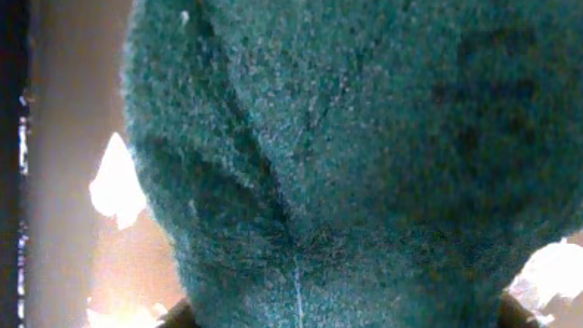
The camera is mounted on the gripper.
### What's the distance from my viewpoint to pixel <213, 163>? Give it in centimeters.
Approx. 6.8 cm.

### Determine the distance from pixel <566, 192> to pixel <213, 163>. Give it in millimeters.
Approx. 47 mm.

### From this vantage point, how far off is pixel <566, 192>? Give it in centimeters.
Approx. 5.8 cm.

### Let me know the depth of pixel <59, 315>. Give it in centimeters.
Approx. 13.8 cm.

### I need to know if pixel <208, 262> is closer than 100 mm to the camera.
Yes.

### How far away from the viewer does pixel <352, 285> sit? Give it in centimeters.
Approx. 7.0 cm.

